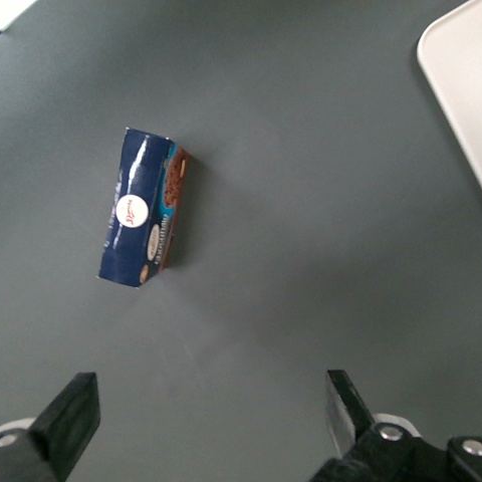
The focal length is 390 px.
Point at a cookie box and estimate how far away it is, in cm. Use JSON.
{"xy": [145, 221], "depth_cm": 38.8}
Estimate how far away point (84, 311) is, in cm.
52.7
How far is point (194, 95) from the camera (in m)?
0.488
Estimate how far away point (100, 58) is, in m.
0.486
